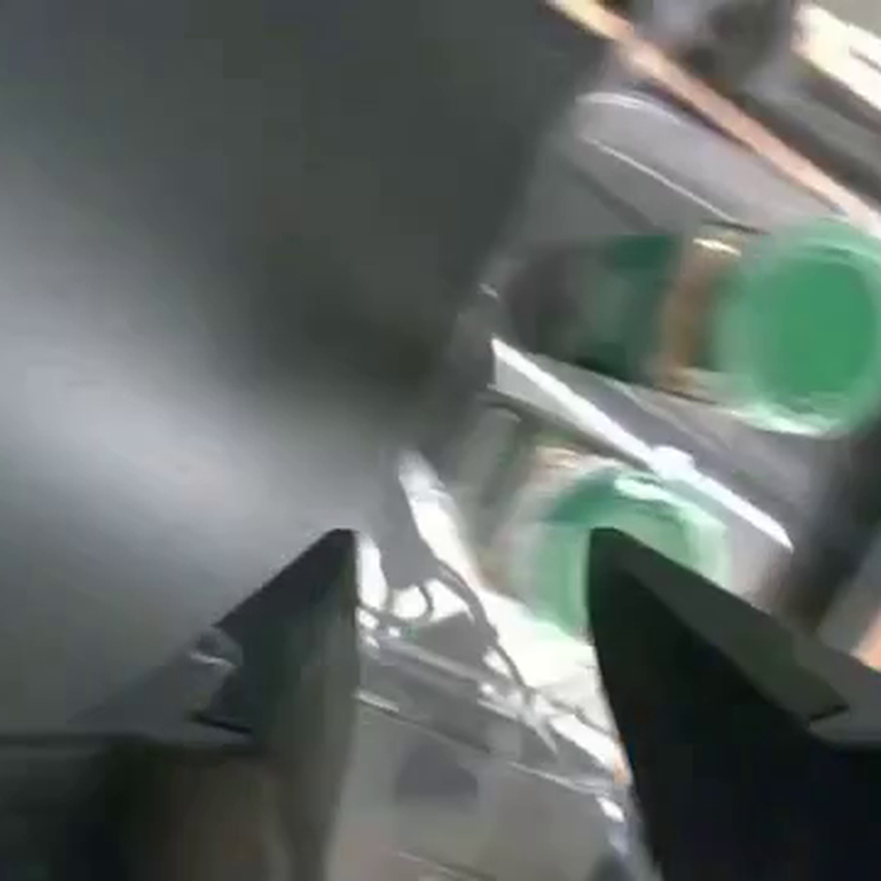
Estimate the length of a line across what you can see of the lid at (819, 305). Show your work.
Real size ≈ 4.4 cm
Endpoints: (819, 221), (819, 434)
Size in pixels = 434 - 221 = 213 px
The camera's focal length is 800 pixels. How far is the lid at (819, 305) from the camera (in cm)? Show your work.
Depth = focal length · real size / size in pixels = 800 · 4.4 / 213 = 16.5 cm
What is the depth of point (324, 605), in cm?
8.0
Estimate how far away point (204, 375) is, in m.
0.26
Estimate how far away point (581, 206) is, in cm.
26.5
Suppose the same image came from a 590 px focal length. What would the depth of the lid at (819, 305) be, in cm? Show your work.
Depth = focal length · real size / size in pixels = 590 · 4.4 / 213 = 12.2 cm
